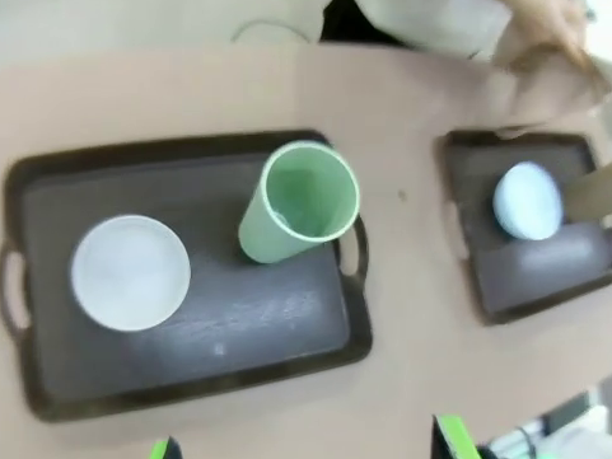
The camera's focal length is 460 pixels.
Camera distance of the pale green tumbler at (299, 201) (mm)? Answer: about 478 millimeters
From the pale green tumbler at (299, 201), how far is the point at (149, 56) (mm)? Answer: about 288 millimeters
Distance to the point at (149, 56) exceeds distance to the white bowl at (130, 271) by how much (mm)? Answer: about 97 millimeters
